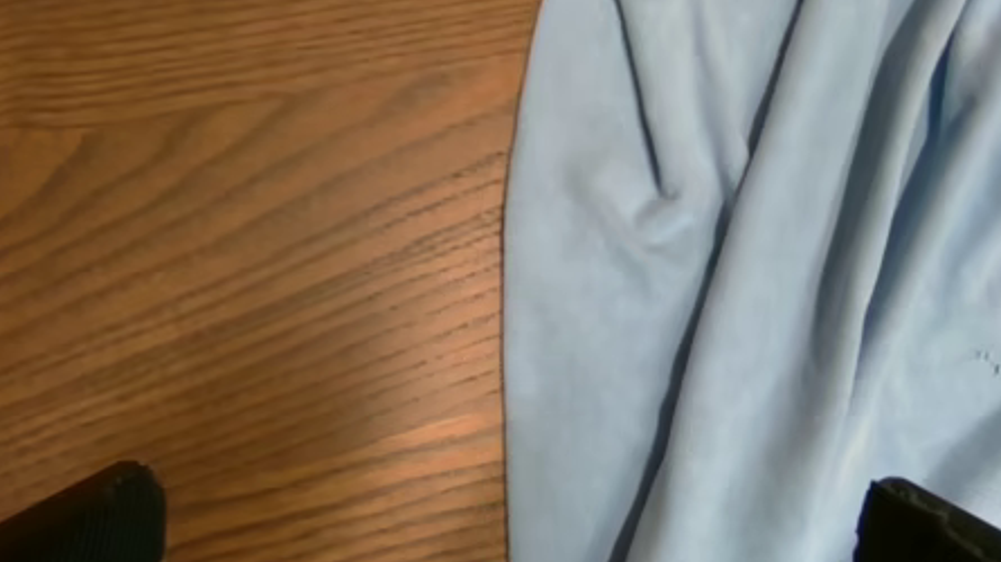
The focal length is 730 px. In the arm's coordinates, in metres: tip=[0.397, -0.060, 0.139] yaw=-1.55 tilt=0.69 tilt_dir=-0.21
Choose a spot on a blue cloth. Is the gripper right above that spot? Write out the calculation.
Blue cloth: at (869, 268)
Going straight down, the gripper lands at: (426, 446)
Offset right in the picture ≈ 0.160 m
Offset up in the picture ≈ 0.063 m
Picture right, in the arm's axes = (cos(yaw), sin(yaw)) = (cos(-1.55), sin(-1.55)) = (0.021, -1.000)
Picture up, in the arm's axes = (-sin(yaw), cos(yaw)) = (1.000, 0.021)
Move = offset right * picture right + offset up * picture up = 0.160 * (0.021, -1.000) + 0.063 * (1.000, 0.021) = (0.066, -0.159) m
Goal = tip + move = (0.397, -0.060) + (0.066, -0.159) = (0.463, -0.219) m
Distance to move = sqrt(0.066^2 + (-0.159)^2) = 0.172 m
Lined up (within 0.02 m)? 0.172 >= 0.02, so no
